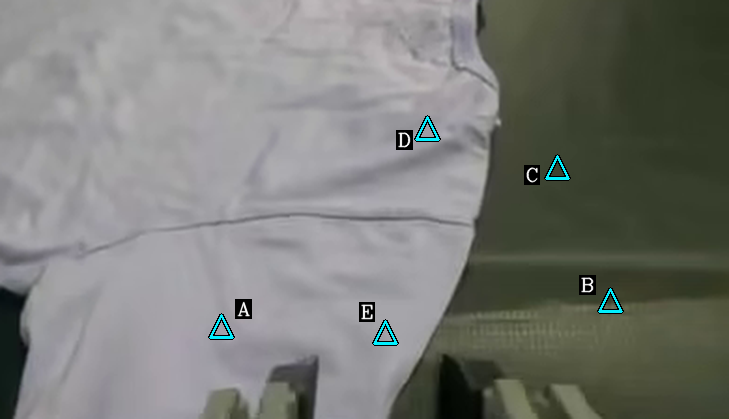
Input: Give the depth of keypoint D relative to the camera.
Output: 31.6cm.
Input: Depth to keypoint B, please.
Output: 24.3cm.
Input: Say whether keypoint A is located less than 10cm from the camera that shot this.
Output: Nope.
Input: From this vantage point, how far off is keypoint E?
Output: 23.8cm.
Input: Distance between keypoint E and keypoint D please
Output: 12.1cm.
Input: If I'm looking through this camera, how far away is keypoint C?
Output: 29.8cm.
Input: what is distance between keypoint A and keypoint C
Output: 17.3cm.
